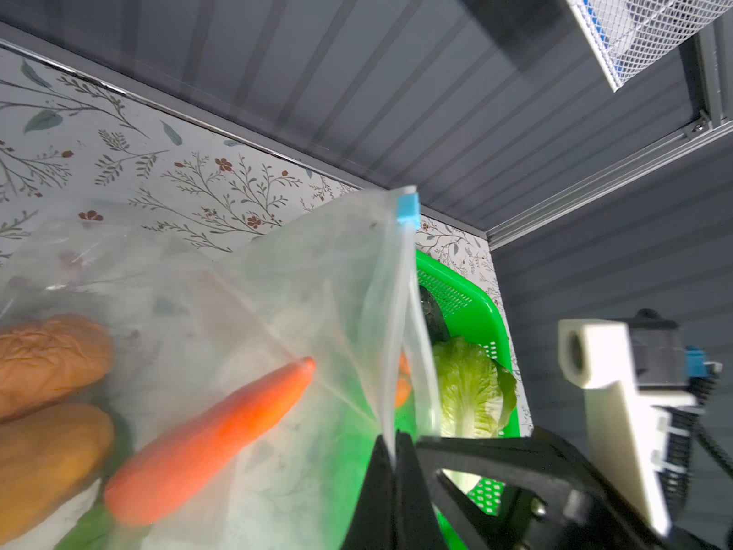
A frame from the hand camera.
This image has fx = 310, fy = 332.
**Question:** The dark eggplant located at [435, 319] is how far from the camera (metres)?
**Answer:** That's 0.459 m.

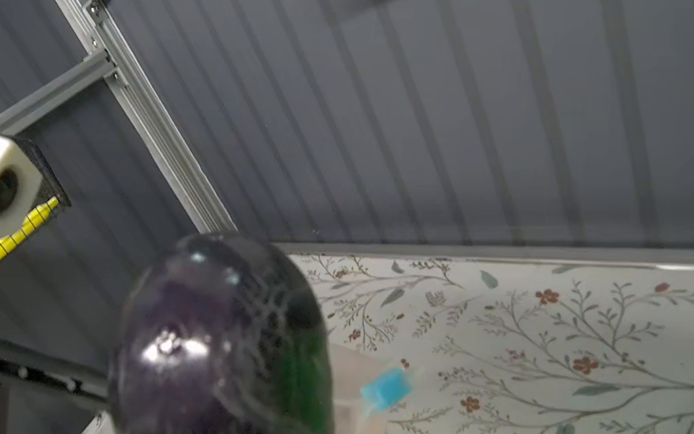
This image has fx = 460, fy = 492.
**Question:** The eggplant located at [216, 376] is how far from the camera (metres)?
**Answer:** That's 0.064 m.

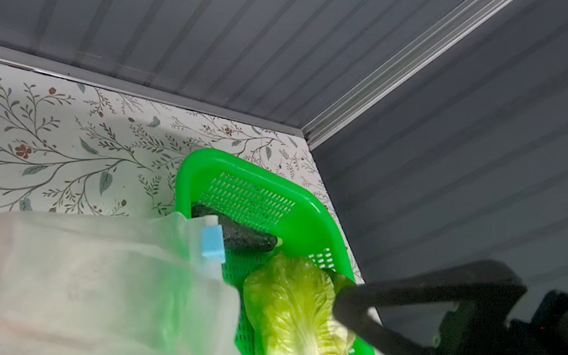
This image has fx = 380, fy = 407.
**Question:** The spot at pixel [253, 133] is how far from the camera (metres)?
**Answer:** That's 0.693 m.

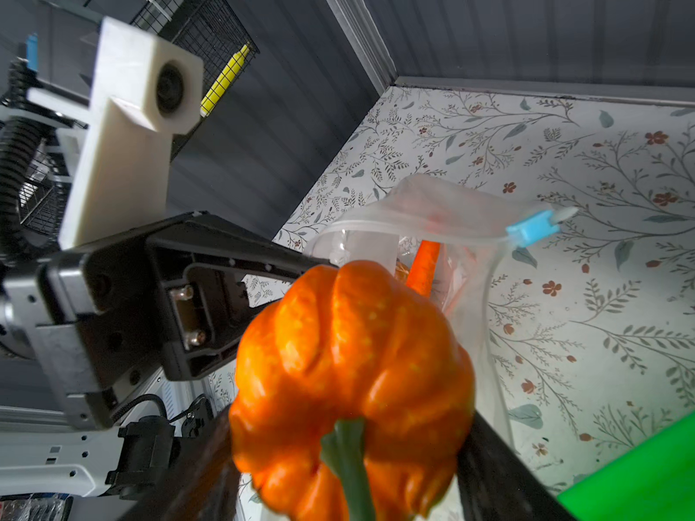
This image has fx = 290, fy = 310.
**Question:** The spot at pixel [620, 126] is how far from the camera (metres)?
**Answer:** That's 0.340 m.

